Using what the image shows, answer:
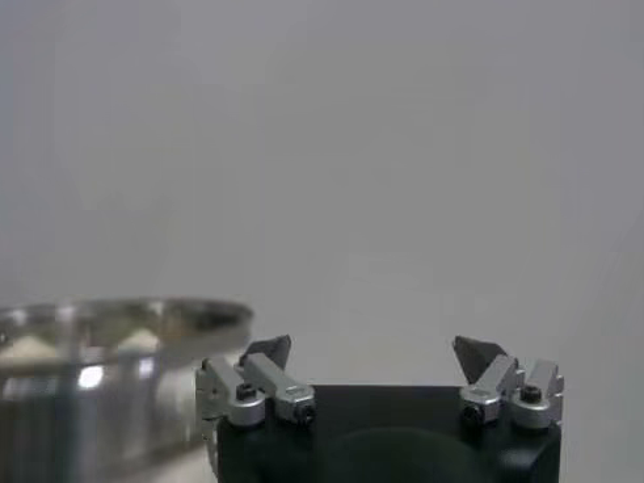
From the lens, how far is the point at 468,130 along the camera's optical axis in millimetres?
516

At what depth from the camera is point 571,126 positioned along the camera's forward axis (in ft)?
1.537

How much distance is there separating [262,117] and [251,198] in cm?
12.0

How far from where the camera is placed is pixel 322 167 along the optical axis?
59.9 cm

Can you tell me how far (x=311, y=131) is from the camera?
60.6cm

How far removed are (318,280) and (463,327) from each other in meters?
0.205

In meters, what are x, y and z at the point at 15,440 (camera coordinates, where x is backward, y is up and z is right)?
(-0.236, -0.104, -0.160)

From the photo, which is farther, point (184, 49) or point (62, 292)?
point (62, 292)

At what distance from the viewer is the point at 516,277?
494mm

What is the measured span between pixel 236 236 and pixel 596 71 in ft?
1.684

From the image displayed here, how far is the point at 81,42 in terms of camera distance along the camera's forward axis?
0.803m

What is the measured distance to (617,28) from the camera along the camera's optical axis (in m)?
0.449

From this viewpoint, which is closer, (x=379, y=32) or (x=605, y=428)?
(x=605, y=428)

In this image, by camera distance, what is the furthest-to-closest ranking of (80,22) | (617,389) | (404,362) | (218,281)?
(80,22) > (218,281) > (404,362) > (617,389)

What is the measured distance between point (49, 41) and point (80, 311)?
2.047 ft

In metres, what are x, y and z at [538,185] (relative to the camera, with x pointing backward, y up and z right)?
(-0.483, 0.065, 0.253)

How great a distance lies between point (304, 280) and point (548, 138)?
14.18 inches

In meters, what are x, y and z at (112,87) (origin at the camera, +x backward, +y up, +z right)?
(-0.771, 0.267, -0.363)

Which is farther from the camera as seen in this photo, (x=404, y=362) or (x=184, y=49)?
(x=184, y=49)

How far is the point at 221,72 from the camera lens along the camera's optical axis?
67.3cm

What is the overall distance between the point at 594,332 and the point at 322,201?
0.372 metres

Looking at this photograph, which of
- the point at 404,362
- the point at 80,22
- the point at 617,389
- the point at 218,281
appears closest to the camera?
the point at 617,389

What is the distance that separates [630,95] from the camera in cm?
44.4
